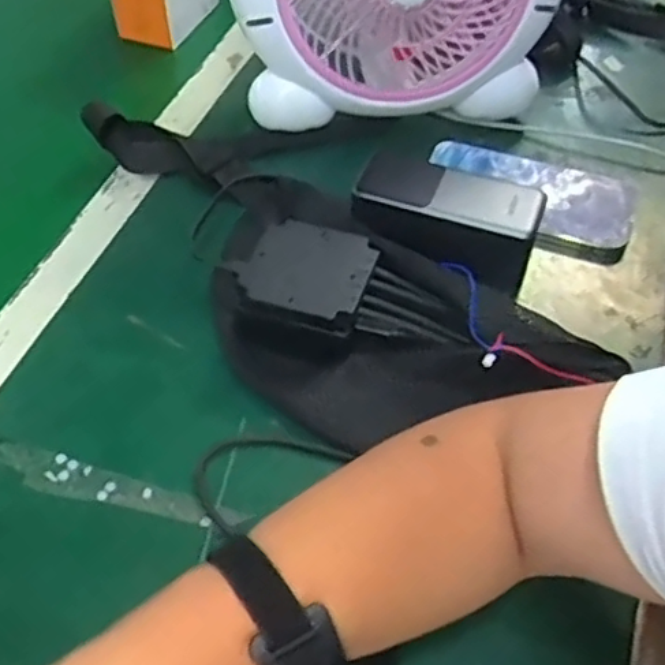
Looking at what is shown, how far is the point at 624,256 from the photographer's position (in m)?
0.587

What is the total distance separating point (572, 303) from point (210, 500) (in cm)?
28.3

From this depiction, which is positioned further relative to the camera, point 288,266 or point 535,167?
point 535,167

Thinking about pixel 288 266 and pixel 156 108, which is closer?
pixel 288 266

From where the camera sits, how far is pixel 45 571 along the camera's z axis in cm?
43.8

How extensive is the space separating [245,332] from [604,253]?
0.269 meters

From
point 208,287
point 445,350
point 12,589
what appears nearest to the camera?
point 12,589

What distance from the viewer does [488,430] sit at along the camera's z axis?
388 millimetres

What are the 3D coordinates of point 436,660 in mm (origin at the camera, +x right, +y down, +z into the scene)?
(51, 162, 399)

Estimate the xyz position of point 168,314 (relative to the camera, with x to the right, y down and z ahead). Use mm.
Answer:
(-112, -12, 545)

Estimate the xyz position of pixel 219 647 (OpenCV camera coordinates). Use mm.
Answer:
(-46, 127, 324)

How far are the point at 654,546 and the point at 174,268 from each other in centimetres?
37.2

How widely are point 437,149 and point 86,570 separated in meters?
0.415

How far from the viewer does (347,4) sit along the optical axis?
2.011ft

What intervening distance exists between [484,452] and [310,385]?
0.514ft

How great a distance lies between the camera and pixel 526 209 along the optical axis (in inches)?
21.77

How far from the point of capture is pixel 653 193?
61.9 cm

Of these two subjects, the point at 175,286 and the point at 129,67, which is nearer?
the point at 175,286

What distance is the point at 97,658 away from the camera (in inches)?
12.38

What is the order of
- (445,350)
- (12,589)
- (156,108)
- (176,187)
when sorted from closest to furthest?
(12,589), (445,350), (176,187), (156,108)

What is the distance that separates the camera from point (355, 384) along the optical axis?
50.3 centimetres

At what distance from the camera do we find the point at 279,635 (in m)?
0.329

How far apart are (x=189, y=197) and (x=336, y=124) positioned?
15.0cm
